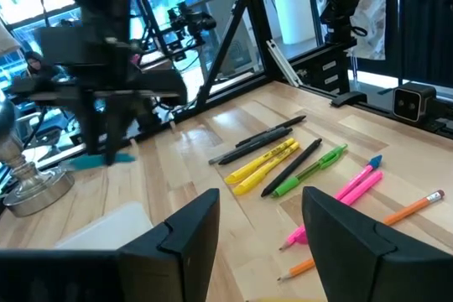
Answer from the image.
The orange pencil at (x=435, y=196) lies to the gripper's right.
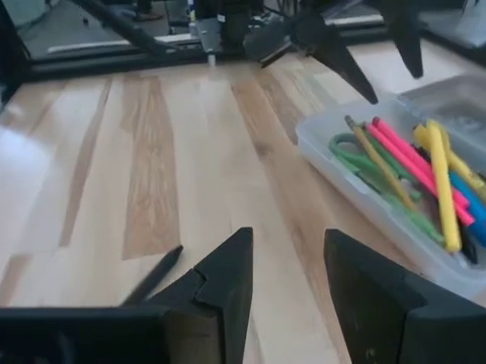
The pink pen at (x=464, y=215) lies to the gripper's right.
